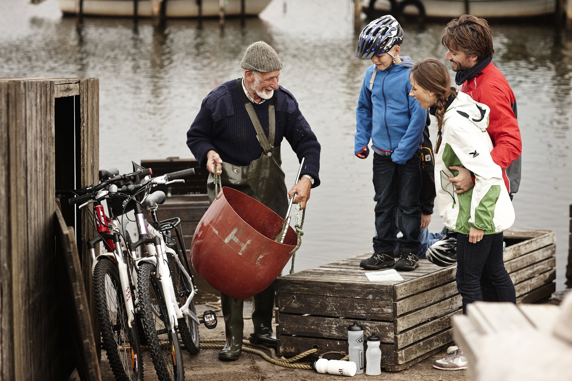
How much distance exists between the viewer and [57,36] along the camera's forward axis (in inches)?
1308

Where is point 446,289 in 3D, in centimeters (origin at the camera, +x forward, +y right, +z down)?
(472, 101, 62)

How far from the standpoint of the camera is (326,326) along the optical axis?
450 cm

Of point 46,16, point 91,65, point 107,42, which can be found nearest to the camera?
point 91,65

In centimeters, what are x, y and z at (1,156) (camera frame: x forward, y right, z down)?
(291, -110, -13)

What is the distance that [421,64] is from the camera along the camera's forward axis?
159 inches

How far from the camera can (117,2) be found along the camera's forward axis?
4097cm

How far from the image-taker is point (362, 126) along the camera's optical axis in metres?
4.95

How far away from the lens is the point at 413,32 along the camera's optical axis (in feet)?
110

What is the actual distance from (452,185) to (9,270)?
2.26 metres

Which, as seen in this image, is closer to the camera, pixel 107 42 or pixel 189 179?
pixel 189 179

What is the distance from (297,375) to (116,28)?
1378 inches

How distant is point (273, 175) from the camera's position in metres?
4.76

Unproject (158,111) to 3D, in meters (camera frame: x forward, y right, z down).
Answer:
(15.70, -2.67, -1.66)

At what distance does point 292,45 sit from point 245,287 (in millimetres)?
26456

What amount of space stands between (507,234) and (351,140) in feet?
23.7

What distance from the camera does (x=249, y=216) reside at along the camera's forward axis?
4.65 metres

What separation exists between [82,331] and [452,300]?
2463 mm

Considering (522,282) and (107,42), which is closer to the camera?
(522,282)

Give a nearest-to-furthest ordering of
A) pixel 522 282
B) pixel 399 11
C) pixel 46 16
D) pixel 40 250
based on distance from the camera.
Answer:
pixel 40 250 < pixel 522 282 < pixel 399 11 < pixel 46 16

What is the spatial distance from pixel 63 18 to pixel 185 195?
40.4m

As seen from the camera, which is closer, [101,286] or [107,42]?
[101,286]

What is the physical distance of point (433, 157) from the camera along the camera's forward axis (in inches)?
193
